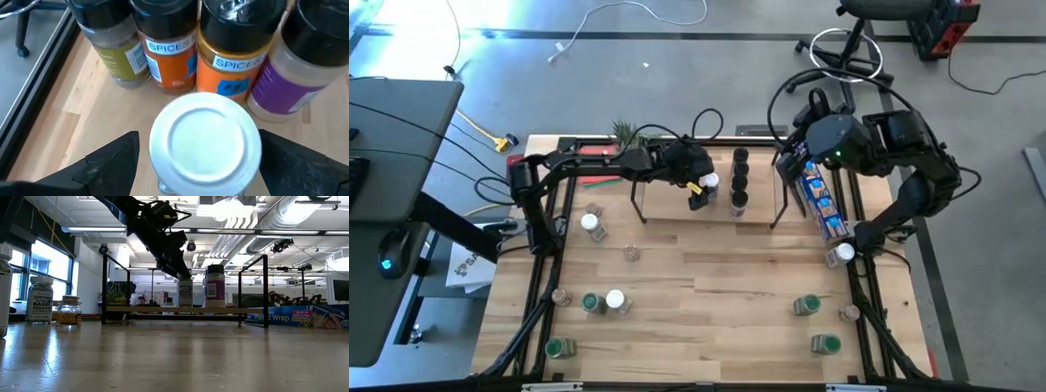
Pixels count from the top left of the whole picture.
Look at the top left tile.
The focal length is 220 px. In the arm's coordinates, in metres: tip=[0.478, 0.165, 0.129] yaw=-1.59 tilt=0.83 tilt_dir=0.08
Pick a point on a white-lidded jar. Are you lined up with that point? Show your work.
White-lidded jar: pixel (203, 146)
Spot straight below the gripper: (194, 139)
Error right in the picture ~ 0.004 m
Error up in the picture ~ -0.010 m
Picture right, in the arm's axes = (cos(yaw), sin(yaw)) = (cos(-1.59), sin(-1.59)) = (-0.019, -1.000)
Picture up, in the arm's axes = (-sin(yaw), cos(yaw)) = (1.000, -0.019)
Move = error right * picture right + error up * picture up = 0.004 * (-0.019, -1.000) + (-0.010) * (1.000, -0.019) = (-0.010, -0.004) m
Target = tip + move = (0.478, 0.165) + (-0.010, -0.004) = (0.468, 0.161) m
Distance to move = sqrt((-0.010)**2 + (-0.004)**2) = 0.011 m
Lined up (within 0.02 m)? 0.011 < 0.02, so yes
